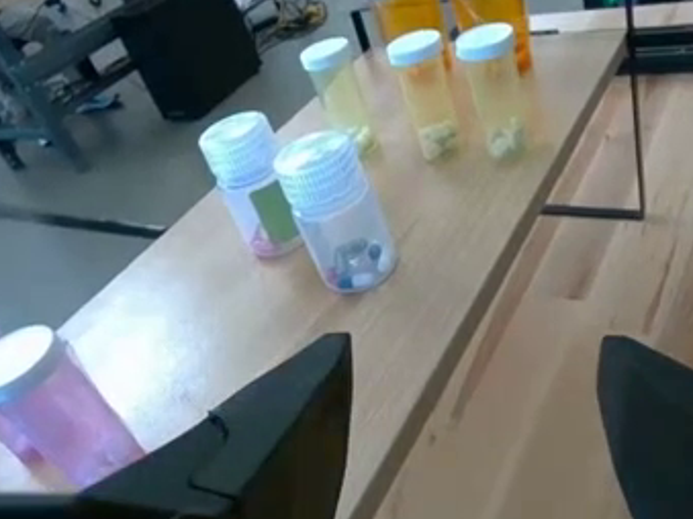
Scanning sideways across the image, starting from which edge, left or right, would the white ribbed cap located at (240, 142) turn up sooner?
left
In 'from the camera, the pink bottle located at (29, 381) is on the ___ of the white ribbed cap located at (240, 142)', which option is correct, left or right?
left
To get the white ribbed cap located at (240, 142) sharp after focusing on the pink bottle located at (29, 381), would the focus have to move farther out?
yes
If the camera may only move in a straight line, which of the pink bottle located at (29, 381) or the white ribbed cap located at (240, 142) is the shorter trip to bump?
the pink bottle
